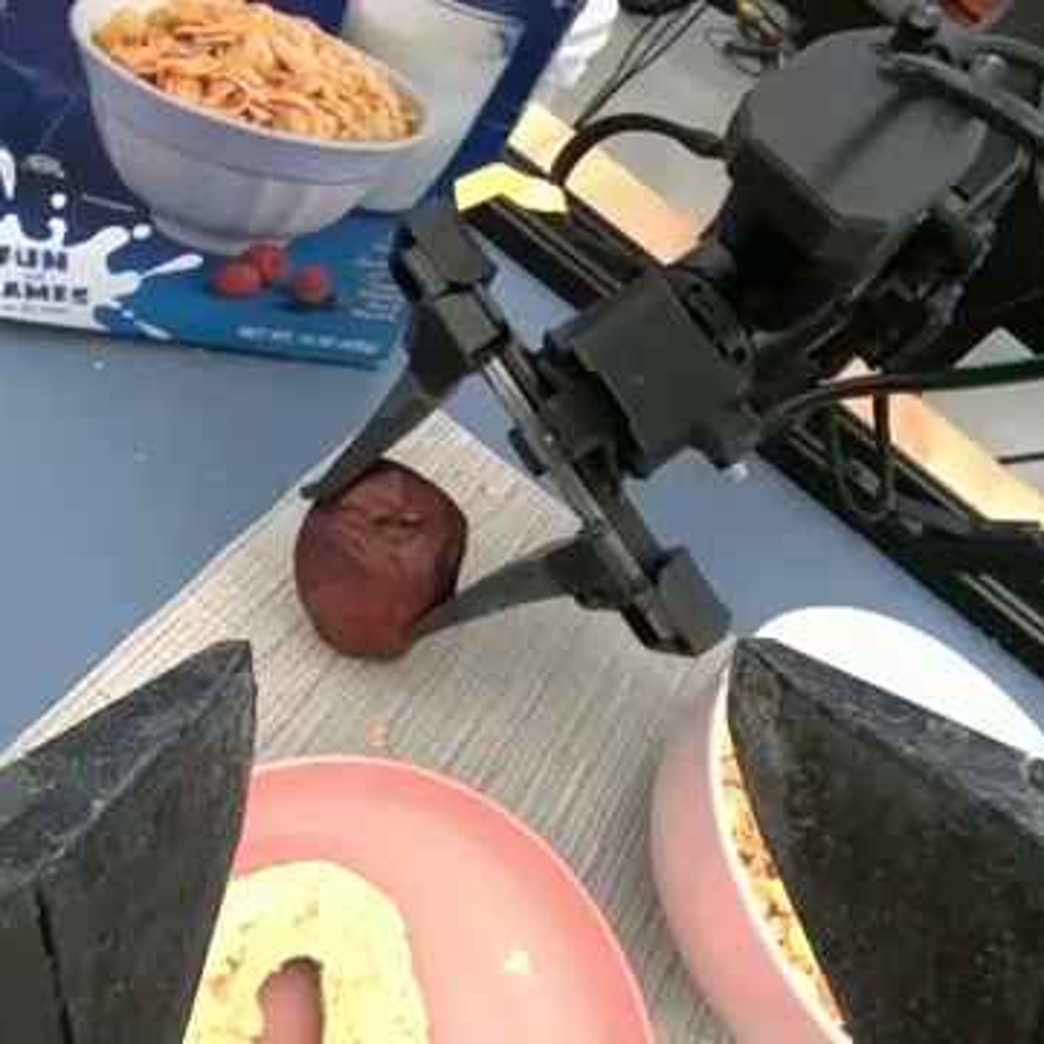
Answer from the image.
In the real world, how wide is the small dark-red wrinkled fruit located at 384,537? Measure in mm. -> roughly 56 millimeters
